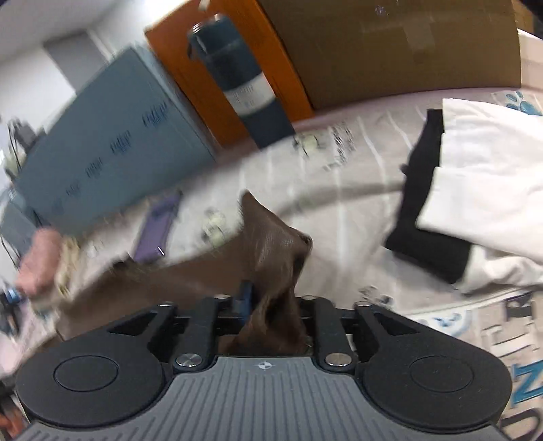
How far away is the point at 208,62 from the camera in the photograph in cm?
28.7

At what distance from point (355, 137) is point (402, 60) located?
0.553 feet

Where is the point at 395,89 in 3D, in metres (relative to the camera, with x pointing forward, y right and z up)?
(0.336, 0.222, 0.228)

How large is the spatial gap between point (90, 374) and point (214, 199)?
34.4cm

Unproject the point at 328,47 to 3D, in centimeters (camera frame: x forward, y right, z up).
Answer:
(31.5, 10.2, 27.8)

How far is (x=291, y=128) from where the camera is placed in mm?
384

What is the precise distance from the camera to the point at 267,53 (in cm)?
33.2

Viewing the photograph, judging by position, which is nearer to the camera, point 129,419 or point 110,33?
point 129,419

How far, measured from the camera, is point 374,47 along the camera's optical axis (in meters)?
0.290

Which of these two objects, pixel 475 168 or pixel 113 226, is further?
pixel 113 226

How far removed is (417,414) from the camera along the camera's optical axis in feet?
0.107

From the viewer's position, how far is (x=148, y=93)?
0.354 meters

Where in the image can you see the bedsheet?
(519,383)

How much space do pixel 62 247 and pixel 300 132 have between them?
577mm

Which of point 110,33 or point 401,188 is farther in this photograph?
point 110,33

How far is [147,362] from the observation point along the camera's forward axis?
52 millimetres

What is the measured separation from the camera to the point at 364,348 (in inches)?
2.71

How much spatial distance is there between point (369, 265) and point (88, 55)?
4.208 metres
